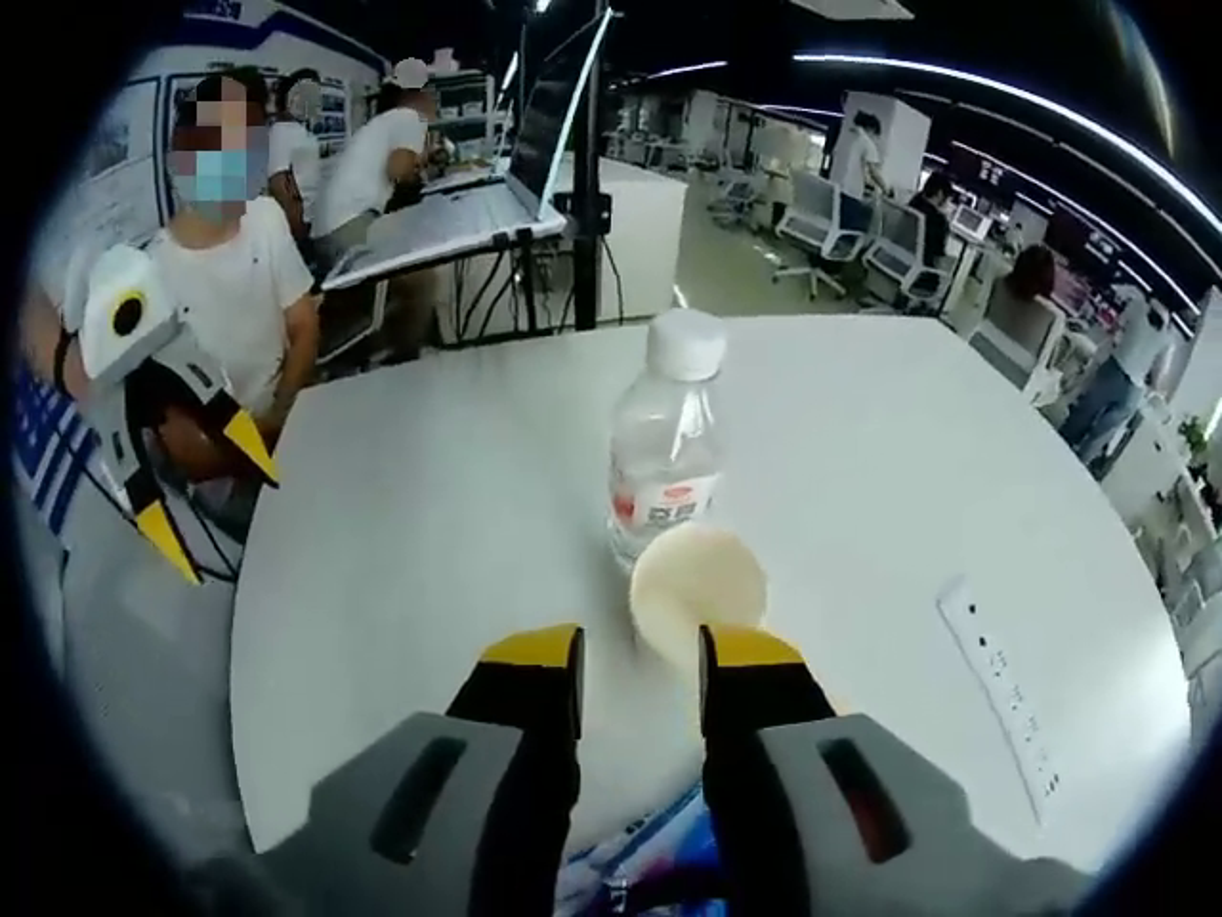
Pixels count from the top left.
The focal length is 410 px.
the bottle, width
Use cm.
Answer: 5.0 centimeters.
Compute the norm of the vector from the bottle at [663, 428] to the cup at [697, 577]. Use cm.
Answer: 8.2 centimeters.
